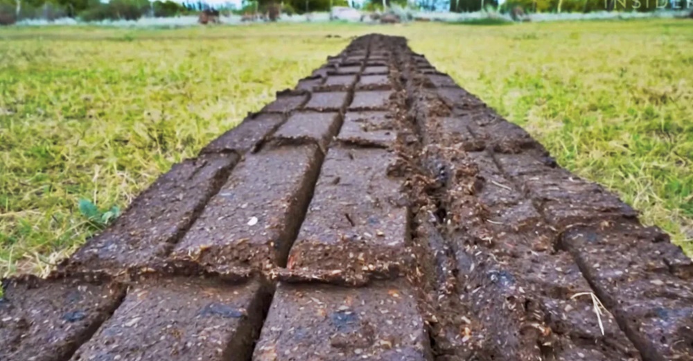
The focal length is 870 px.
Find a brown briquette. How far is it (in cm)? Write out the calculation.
Pixel: (154, 218)
Edge pixels: (64, 269), (236, 154)
Span in the image = √((236 - 64)² + (269 - 154)²) = 207 px
Physical span ≈ 25.0 cm
Depth = focal length · physical span / span in the image = 870 · 25.0 / 207 = 105.1 cm
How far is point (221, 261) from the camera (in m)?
0.925
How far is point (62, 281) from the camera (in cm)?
91.7
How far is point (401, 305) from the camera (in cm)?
85.0
